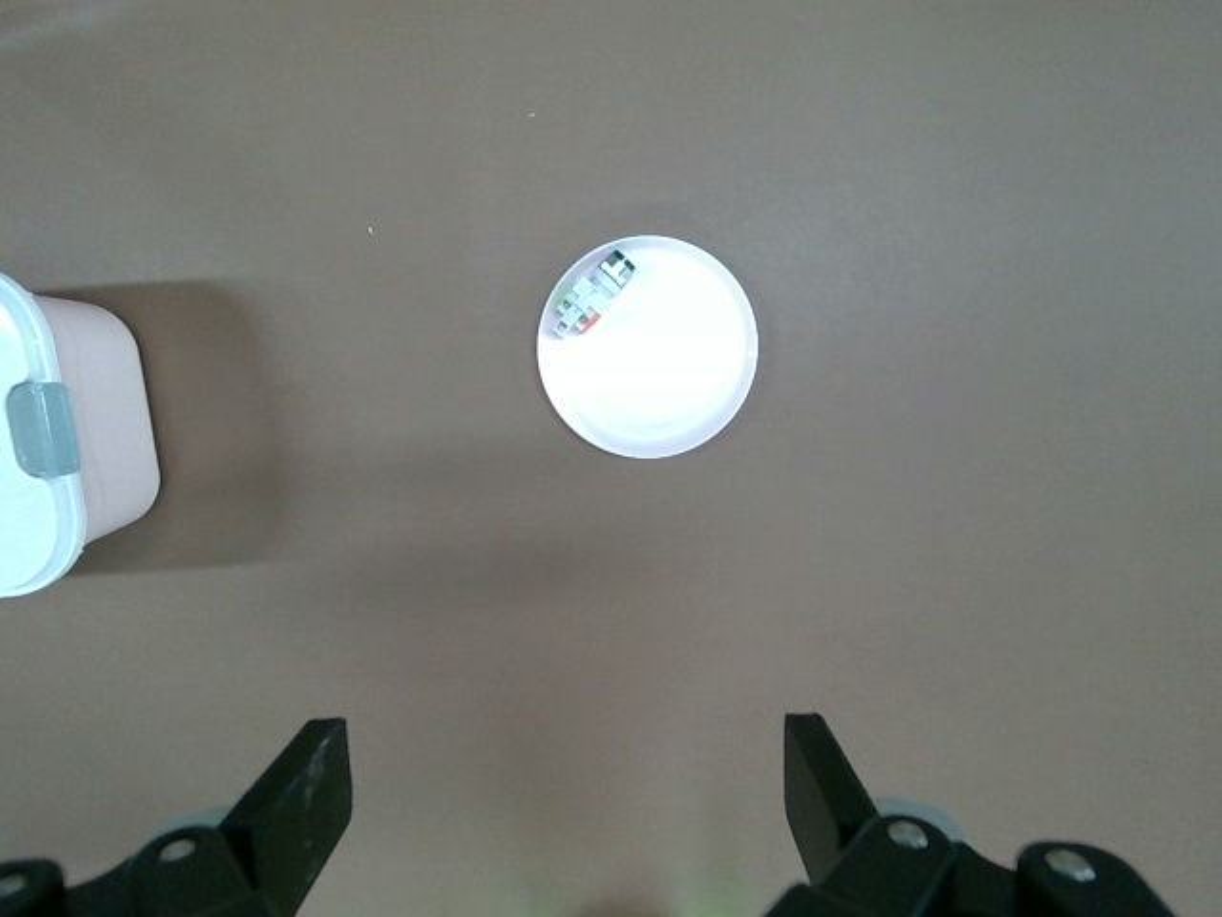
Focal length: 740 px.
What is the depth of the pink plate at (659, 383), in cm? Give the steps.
Physical span: about 18.6 cm
Edge pixels: (568, 426), (726, 267)
Span in the image = sqrt((726 - 568)^2 + (426 - 267)^2) = 224 px
Distance from the camera = focal length * physical span / span in the image = 740 * 18.6 / 224 = 61.4 cm
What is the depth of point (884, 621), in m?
0.665
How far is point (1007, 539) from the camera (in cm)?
64.9
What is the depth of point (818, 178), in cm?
60.8
